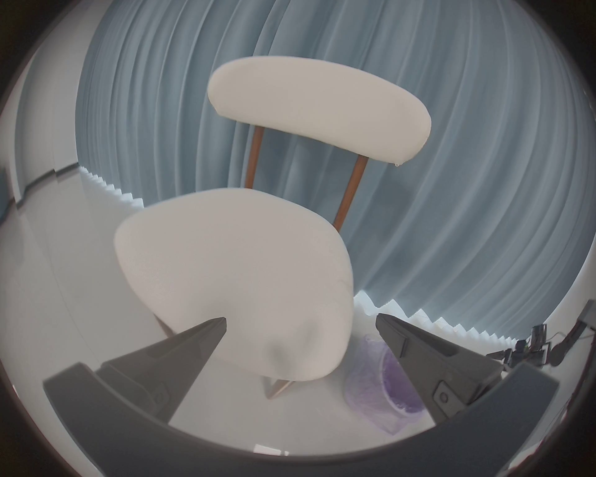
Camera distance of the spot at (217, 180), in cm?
It's roughly 61.7 centimeters from the lens.
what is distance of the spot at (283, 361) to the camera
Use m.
Roughly 0.140 meters.
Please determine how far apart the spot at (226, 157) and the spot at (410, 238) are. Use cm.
My estimate is 79.1 centimeters.
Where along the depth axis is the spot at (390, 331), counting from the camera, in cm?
7.5 centimeters or so.
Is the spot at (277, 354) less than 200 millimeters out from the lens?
Yes
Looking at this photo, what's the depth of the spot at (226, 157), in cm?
56.5 centimeters or so.
